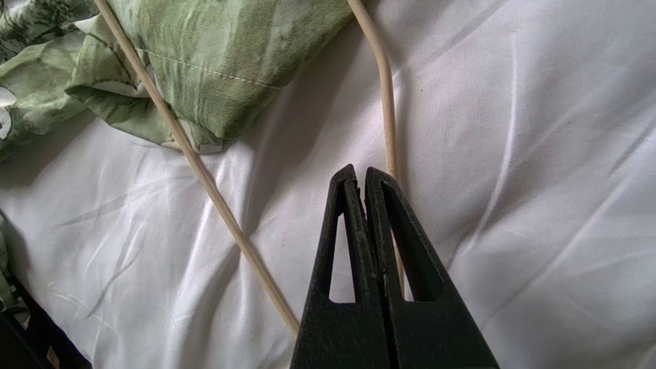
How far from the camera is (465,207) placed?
14.1 centimetres

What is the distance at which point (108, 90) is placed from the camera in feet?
0.62

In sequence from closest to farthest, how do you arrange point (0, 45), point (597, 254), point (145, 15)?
point (597, 254), point (145, 15), point (0, 45)

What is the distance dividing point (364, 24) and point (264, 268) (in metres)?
0.12

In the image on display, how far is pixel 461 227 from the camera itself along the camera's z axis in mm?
144

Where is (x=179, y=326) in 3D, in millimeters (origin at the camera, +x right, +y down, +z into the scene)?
(-84, 81, 224)

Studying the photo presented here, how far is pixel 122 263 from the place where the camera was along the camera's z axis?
237 millimetres

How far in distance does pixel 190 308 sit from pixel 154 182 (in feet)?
0.23

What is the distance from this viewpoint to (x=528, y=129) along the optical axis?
12.7 centimetres

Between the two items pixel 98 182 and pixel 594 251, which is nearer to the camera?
pixel 594 251

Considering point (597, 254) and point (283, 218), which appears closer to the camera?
point (597, 254)

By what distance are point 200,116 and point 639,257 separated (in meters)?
0.16

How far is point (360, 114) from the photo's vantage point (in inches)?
5.92

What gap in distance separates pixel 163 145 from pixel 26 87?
96mm

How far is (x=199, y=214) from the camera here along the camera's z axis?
0.648ft

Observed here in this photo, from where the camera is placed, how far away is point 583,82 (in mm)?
117

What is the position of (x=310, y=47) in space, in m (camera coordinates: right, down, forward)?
(-0.006, -0.048, 0.142)

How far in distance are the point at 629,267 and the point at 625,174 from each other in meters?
0.03

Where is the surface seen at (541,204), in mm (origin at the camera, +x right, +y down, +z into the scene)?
(71, 7, 130)

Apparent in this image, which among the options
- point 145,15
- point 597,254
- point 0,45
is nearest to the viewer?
point 597,254

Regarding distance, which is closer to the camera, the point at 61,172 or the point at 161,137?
the point at 161,137

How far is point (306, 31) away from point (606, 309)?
0.14m

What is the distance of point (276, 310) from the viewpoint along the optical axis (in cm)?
19.1
